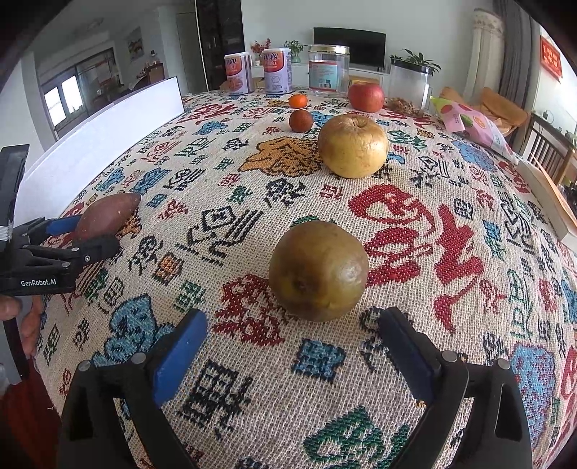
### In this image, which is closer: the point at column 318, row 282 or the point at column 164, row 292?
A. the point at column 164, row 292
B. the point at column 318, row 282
B

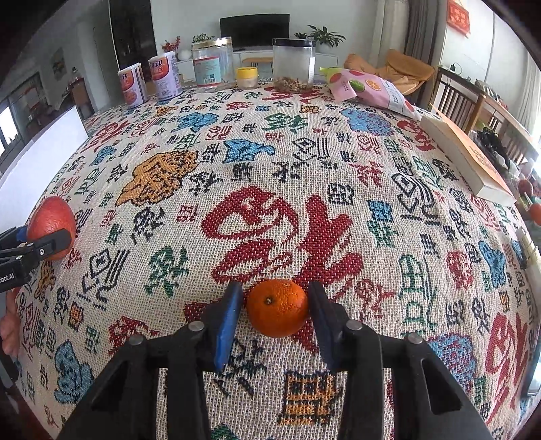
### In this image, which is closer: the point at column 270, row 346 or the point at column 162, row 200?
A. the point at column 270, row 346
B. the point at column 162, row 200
A

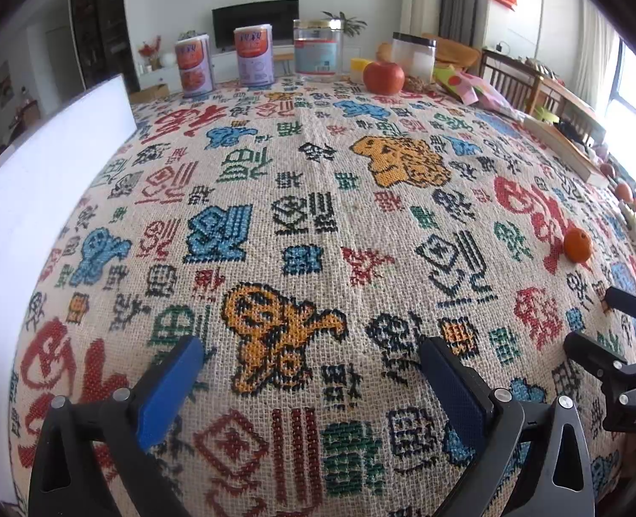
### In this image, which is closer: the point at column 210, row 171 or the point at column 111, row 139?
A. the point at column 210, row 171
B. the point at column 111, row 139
A

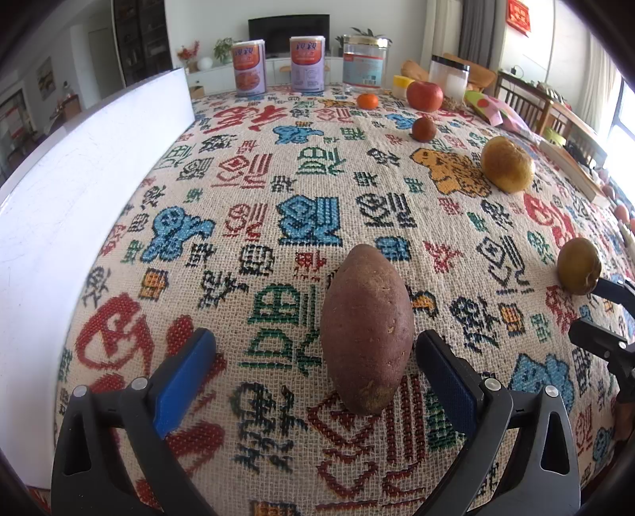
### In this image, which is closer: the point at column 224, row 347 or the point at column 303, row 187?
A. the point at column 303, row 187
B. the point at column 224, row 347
B

